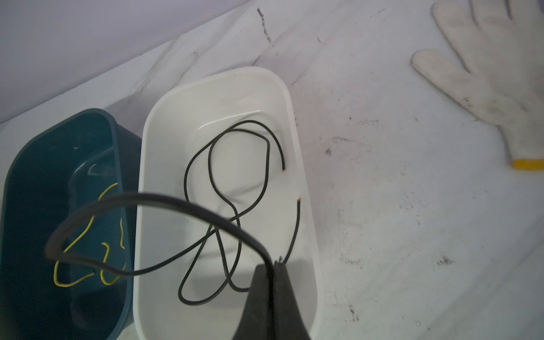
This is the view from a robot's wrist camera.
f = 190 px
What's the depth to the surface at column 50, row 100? 35.8 centimetres
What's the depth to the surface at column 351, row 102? 23.3 centimetres
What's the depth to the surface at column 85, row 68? 36.6 centimetres
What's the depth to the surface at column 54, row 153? 25.9 centimetres
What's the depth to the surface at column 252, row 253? 21.1 centimetres
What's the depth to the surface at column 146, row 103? 30.5 centimetres
